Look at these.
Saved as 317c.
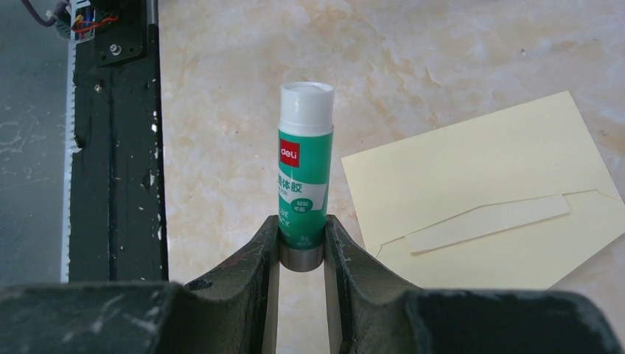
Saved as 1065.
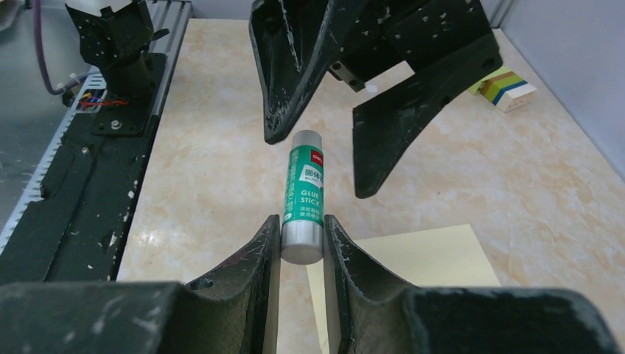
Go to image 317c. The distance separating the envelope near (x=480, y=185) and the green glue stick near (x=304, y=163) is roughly 243 millimeters.
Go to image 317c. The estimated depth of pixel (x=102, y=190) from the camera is 369 millimeters.
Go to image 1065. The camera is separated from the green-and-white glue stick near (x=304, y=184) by 152 millimeters.
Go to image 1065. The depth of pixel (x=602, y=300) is 369 millimeters.
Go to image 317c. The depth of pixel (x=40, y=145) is 402 millimeters.
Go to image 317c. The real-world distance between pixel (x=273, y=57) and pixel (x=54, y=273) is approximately 354 millimeters.
